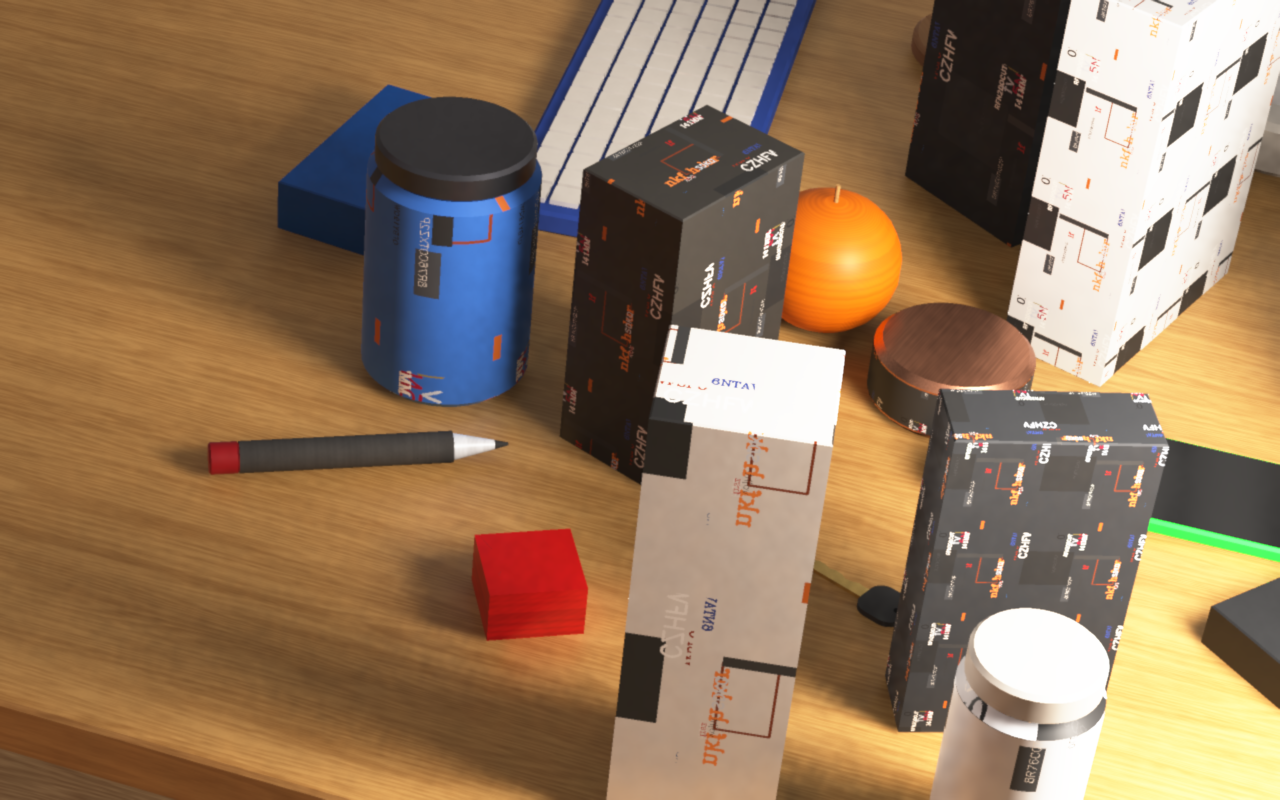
Checking: how far is the jar @ (450, 250) from the marker @ (343, 451)? A rough figure will do.
Answer:
0.1 meters
Give the depth of the can @ (943, 359) relative to the camera. A rough figure will do.
Answer:
1.4 meters
What depth does the camera see the jar @ (450, 250) at? A rough figure will do.
Answer:
1.3 meters
